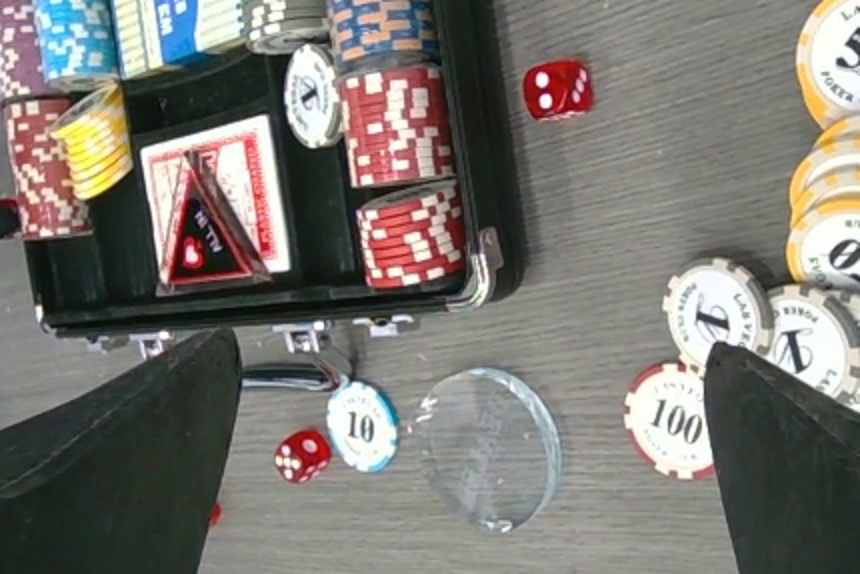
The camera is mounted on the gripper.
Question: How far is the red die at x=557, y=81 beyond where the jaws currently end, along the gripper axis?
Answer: ~14.7 centimetres.

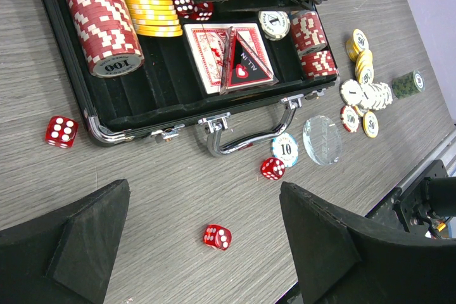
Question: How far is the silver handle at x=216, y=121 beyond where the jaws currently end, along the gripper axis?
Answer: ~8.7 centimetres.

